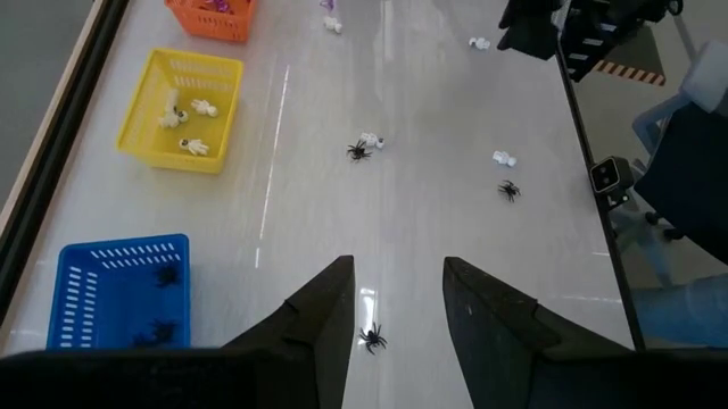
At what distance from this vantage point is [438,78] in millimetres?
596

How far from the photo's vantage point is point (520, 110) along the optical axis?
60.3cm

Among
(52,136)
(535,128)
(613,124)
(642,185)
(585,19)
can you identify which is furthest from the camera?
(613,124)

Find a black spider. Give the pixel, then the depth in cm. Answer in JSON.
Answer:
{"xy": [372, 336], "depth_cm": 42.2}

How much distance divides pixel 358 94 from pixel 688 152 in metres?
1.142

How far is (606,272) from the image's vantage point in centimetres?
51.4

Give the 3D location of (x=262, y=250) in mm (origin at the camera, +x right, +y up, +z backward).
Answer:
(-125, -51, -438)

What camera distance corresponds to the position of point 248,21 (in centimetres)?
52.0

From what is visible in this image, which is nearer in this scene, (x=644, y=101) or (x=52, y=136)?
(x=52, y=136)

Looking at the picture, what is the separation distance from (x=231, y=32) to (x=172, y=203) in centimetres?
27.2

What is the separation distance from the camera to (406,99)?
568 millimetres

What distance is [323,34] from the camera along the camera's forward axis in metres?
0.589

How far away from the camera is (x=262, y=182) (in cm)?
47.2

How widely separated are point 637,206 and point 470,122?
4.922 feet

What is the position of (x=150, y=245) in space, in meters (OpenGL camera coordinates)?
(-0.222, -0.039, -0.375)

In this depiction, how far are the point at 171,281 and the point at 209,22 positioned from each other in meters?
0.363

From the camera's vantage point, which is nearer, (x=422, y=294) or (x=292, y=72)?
(x=422, y=294)

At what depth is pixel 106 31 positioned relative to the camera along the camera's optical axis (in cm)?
50.4
